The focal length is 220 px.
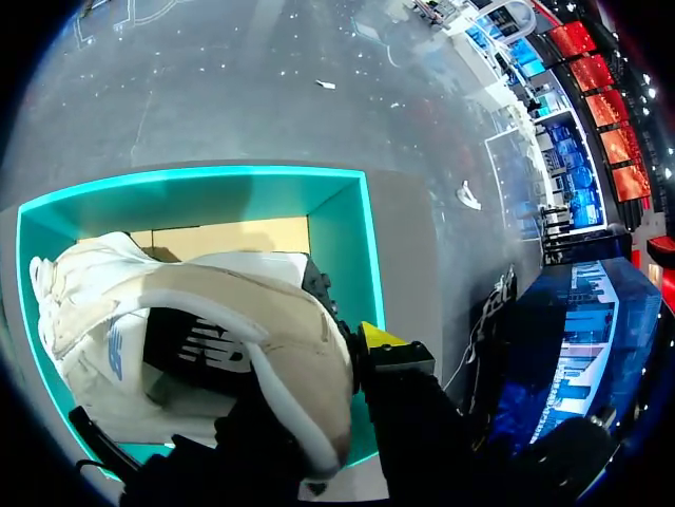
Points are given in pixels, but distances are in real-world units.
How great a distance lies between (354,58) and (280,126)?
44.42 inches

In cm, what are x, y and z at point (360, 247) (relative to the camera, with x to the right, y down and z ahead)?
(1.5, 0.4, 19.6)

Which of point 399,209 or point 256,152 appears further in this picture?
point 256,152

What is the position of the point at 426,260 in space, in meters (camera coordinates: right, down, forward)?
(0.168, 0.034, 0.424)

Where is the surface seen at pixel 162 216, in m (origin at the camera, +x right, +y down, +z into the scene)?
(-0.180, -0.027, 0.171)

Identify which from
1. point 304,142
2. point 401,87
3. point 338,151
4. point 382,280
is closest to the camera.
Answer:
point 382,280

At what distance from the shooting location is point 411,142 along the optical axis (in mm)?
1627

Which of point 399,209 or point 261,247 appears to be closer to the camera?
point 261,247

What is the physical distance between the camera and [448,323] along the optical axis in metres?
1.624

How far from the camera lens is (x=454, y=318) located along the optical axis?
1.664 metres

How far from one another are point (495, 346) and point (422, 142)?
7.861 ft

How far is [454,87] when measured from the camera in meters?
2.353

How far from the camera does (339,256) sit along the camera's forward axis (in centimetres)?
23.1

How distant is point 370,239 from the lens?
18.6cm

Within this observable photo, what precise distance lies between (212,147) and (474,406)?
3424 mm

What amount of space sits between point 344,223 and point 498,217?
2908 mm

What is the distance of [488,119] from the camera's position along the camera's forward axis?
282.5 centimetres

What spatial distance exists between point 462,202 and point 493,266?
89.8 centimetres

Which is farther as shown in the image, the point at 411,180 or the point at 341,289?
the point at 411,180

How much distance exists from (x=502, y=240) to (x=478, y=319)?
3.726 feet

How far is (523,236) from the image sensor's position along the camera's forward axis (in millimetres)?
2904

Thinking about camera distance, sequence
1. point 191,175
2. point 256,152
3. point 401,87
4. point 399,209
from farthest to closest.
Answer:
point 401,87, point 256,152, point 399,209, point 191,175

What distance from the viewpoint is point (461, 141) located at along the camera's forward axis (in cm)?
208.8
